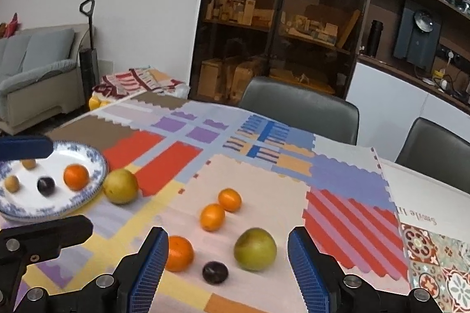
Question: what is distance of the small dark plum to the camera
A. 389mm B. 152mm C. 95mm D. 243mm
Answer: D. 243mm

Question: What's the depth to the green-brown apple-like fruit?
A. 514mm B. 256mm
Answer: B. 256mm

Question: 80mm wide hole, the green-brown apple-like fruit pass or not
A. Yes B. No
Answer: A. Yes

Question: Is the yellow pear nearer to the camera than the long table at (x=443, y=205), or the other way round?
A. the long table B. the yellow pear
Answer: B. the yellow pear

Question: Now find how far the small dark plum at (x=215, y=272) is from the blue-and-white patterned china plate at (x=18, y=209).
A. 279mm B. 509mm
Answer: A. 279mm

